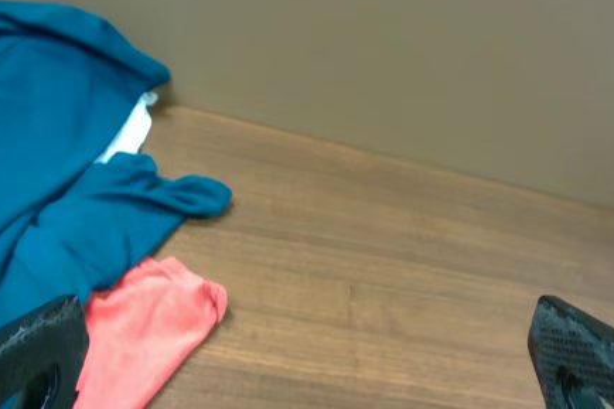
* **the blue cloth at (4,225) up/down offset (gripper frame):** down 97 millimetres
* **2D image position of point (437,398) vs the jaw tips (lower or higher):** lower
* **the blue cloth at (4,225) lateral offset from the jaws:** left 197 millimetres
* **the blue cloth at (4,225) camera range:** 293 millimetres
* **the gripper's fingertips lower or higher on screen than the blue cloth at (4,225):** lower
